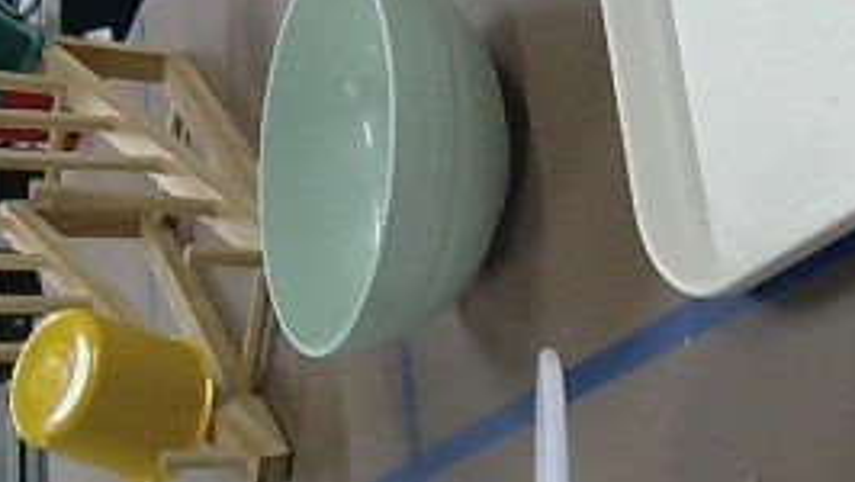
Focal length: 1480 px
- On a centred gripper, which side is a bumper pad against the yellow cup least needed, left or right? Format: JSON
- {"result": "right"}
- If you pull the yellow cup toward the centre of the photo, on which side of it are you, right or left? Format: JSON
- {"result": "right"}
